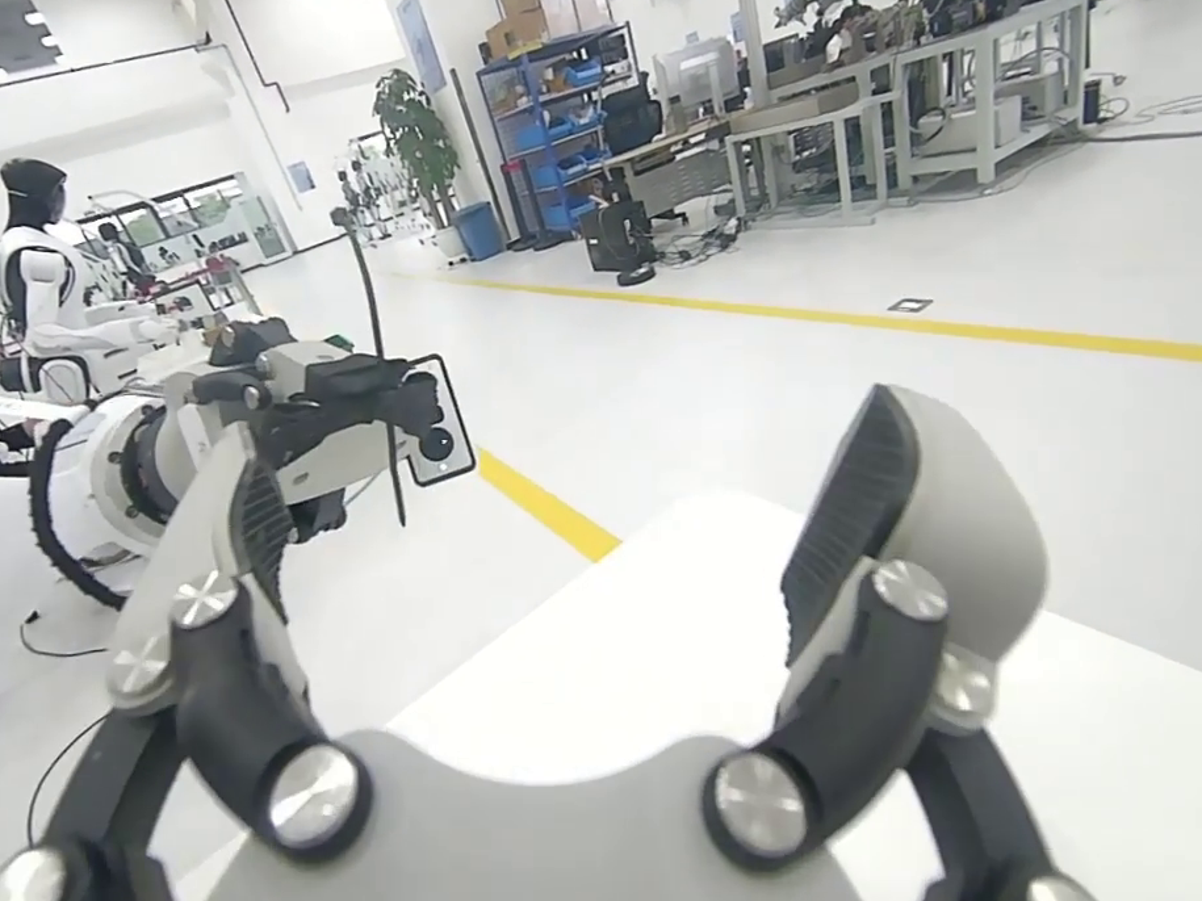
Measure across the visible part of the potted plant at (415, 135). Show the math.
Real span ≈ 128.7 cm
Endpoints: (385, 77), (454, 210)
Apparent span = √((454 − 385)² + (210 − 77)²) = 150 px
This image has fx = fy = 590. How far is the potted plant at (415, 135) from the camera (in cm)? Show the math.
Depth = focal length × real span ÷ apparent span = 590 × 128.7 ÷ 150 = 506.2 cm
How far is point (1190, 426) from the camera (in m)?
1.35
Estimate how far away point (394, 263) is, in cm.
634.4
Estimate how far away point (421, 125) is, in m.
5.24
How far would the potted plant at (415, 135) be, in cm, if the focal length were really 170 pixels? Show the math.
Depth = focal length × real span ÷ apparent span = 170 × 128.7 ÷ 150 = 145.9 cm
